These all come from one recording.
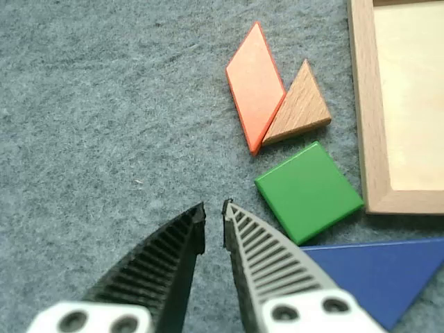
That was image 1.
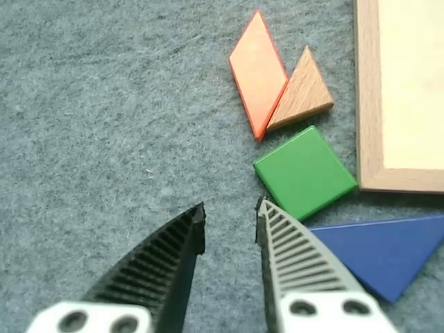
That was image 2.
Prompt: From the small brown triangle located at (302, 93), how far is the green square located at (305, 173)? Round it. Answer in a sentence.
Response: The straight-line distance between the small brown triangle located at (302, 93) and the green square located at (305, 173) is 0.04 m.

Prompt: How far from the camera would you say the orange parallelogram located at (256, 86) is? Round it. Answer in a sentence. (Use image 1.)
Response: From the lens, the orange parallelogram located at (256, 86) is about 0.16 m away.

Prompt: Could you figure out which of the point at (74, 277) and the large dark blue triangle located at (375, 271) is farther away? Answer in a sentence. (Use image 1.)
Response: Of the point at (74, 277) and the large dark blue triangle located at (375, 271), the more remote from the camera is the point at (74, 277).

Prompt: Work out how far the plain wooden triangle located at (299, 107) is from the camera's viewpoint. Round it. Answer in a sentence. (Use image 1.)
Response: The camera is separated from the plain wooden triangle located at (299, 107) by 0.15 m.

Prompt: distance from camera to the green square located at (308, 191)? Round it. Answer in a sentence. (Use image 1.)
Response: The camera sees the green square located at (308, 191) at a depth of 0.14 m.

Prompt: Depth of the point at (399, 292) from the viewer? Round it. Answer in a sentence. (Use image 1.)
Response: The estimated depth of the point at (399, 292) from the camera is 0.12 m.

